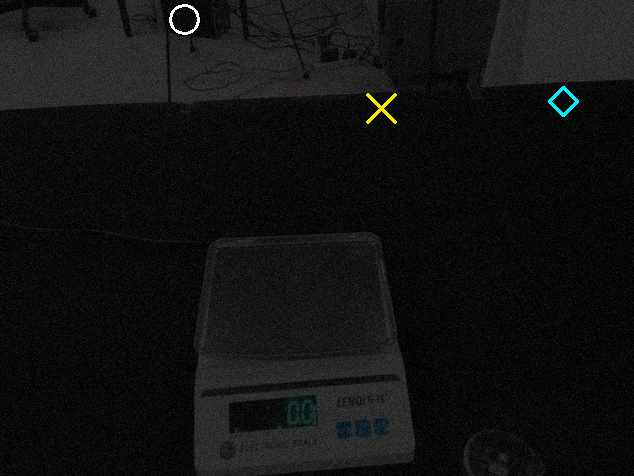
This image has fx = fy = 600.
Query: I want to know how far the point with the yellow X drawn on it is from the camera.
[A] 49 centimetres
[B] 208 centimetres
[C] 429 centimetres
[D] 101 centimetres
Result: [D] 101 centimetres
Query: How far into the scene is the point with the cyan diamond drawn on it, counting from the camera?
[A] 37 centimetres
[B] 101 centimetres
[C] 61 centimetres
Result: [B] 101 centimetres
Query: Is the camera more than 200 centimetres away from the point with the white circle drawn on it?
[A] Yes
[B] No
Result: [A] Yes
